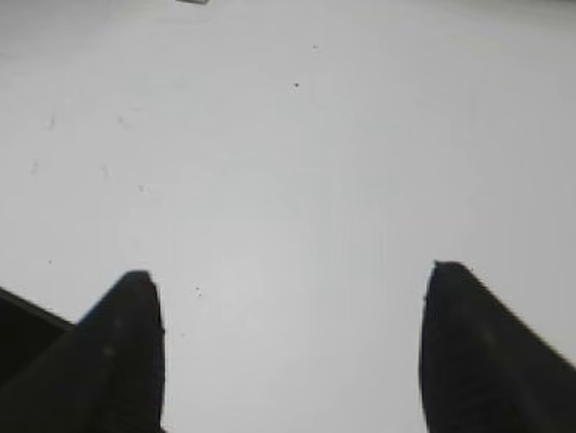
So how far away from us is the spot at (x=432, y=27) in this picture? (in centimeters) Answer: 46.0 cm.
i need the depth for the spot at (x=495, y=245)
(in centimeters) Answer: Its depth is about 37.7 cm.
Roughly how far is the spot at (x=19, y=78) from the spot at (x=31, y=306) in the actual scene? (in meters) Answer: Straight line: 0.146 m.
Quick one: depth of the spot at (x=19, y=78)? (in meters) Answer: The camera is 0.440 m from the spot at (x=19, y=78).
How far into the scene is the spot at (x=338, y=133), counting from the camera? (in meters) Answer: I'd estimate 0.416 m.
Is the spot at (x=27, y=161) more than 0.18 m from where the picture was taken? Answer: yes
